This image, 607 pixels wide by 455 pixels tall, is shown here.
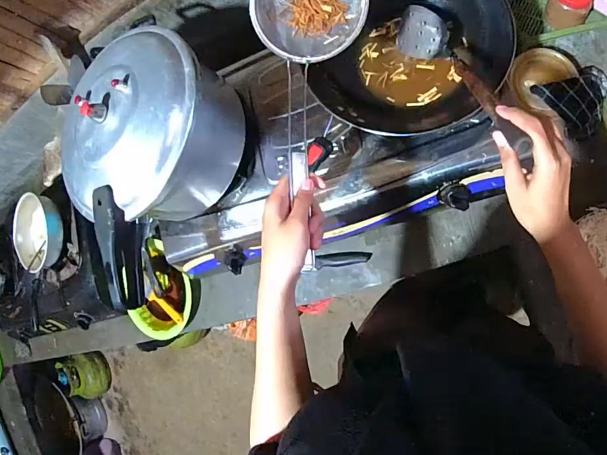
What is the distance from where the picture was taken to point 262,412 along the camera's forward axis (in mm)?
414

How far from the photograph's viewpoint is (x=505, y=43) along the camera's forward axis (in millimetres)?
468

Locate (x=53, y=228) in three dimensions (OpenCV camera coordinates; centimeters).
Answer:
(-62.7, 0.8, 85.8)

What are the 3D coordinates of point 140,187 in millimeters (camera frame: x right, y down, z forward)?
(-227, -52, 522)

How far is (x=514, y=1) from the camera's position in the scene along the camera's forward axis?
25.43 inches

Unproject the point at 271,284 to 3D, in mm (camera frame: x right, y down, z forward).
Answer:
(-33, 57, 406)

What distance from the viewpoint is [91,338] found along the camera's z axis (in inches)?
39.92

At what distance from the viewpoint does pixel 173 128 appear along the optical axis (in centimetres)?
50.8

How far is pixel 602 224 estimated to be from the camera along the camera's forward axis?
21.92 inches

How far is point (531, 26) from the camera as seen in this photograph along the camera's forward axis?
0.641m

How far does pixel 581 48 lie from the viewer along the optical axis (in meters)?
0.601

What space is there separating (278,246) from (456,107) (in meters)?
0.385

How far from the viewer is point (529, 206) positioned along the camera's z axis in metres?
0.336

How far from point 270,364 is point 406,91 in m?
0.441
